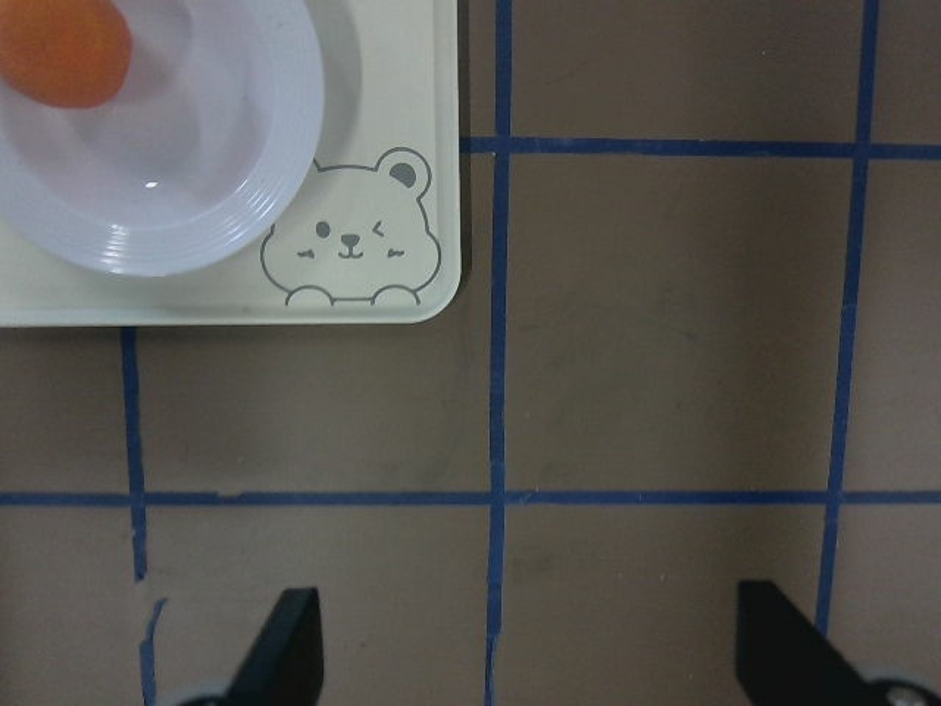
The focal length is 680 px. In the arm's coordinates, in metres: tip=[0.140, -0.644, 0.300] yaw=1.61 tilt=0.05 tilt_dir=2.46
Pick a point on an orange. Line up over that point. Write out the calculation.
Orange: at (63, 47)
Where the gripper would land: (478, 405)
Error right in the picture ≈ -0.219 m
Error up in the picture ≈ 0.210 m
Picture right, in the arm's axes = (cos(yaw), sin(yaw)) = (cos(1.61), sin(1.61)) = (-0.039, 0.999)
Picture up, in the arm's axes = (-sin(yaw), cos(yaw)) = (-0.999, -0.039)
Move = error right × picture right + error up × picture up = -0.219 × (-0.039, 0.999) + 0.210 × (-0.999, -0.039) = (-0.201, -0.227) m
New position = tip + move = (0.140, -0.644) + (-0.201, -0.227) = (-0.061, -0.871) m
Distance to move = √((-0.201)² + (-0.227)²) = 0.303 m
Lined up to begin with (within 0.02 m)? 0.303 ≥ 0.02, so no
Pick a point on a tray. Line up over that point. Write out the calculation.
Tray: at (363, 249)
Where the gripper would land: (478, 405)
Error right in the picture ≈ -0.072 m
Error up in the picture ≈ 0.106 m
Picture right, in the arm's axes = (cos(yaw), sin(yaw)) = (cos(1.61), sin(1.61)) = (-0.039, 0.999)
Picture up, in the arm's axes = (-sin(yaw), cos(yaw)) = (-0.999, -0.039)
Move = error right × picture right + error up × picture up = -0.072 × (-0.039, 0.999) + 0.106 × (-0.999, -0.039) = (-0.103, -0.076) m
New position = tip + move = (0.140, -0.644) + (-0.103, -0.076) = (0.037, -0.720) m
Distance to move = √((-0.103)² + (-0.076)²) = 0.128 m
Lined up to begin with (within 0.02 m)? 0.128 ≥ 0.02, so no
